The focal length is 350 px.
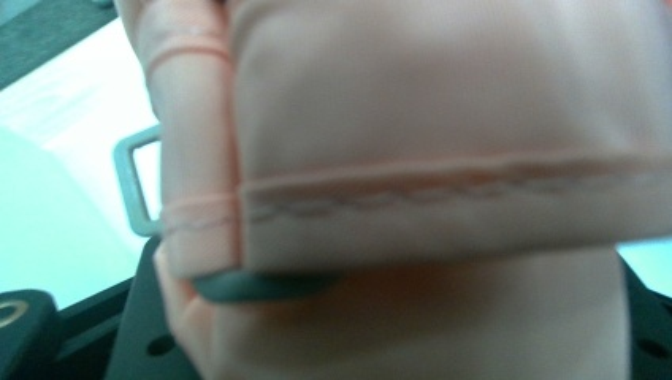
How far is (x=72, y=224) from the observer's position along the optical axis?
25.7 centimetres

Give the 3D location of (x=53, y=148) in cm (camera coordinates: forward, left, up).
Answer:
(28.1, 23.3, 3.5)

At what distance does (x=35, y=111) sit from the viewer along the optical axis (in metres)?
0.295

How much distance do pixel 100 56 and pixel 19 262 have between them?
19.2 centimetres

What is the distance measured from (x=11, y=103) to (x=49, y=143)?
0.061 meters

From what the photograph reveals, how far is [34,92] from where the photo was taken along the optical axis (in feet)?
0.994

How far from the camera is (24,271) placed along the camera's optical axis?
242mm

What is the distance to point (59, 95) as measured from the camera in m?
0.302

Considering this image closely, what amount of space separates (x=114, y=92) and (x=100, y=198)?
10.1 cm

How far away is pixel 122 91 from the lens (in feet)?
0.993

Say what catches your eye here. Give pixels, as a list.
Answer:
- stitched hem (444, 190)

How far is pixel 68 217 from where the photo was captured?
0.849ft

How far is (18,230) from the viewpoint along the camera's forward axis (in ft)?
0.835

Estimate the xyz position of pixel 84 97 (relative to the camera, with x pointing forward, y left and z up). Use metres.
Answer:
(0.301, 0.222, 0.082)

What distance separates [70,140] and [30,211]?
0.209 feet
